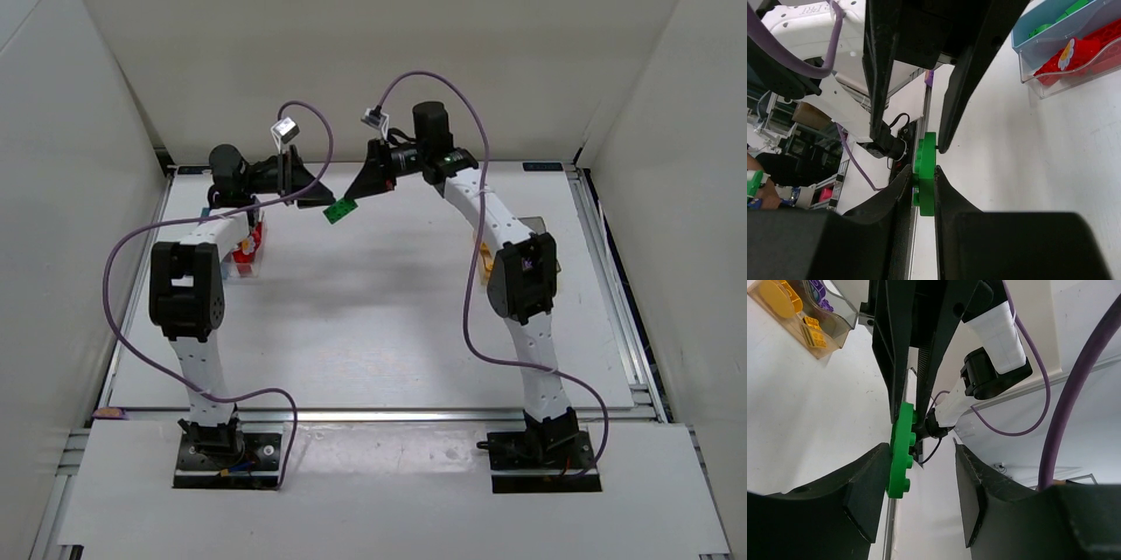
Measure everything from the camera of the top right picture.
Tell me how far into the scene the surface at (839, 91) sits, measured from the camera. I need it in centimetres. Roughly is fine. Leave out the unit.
45

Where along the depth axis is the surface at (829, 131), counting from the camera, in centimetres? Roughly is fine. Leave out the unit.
305

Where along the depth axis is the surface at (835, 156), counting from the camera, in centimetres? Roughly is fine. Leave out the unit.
235

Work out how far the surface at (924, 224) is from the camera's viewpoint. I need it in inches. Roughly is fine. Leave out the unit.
20

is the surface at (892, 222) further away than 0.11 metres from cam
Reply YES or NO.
NO

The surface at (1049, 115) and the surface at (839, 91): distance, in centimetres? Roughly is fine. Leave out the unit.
39

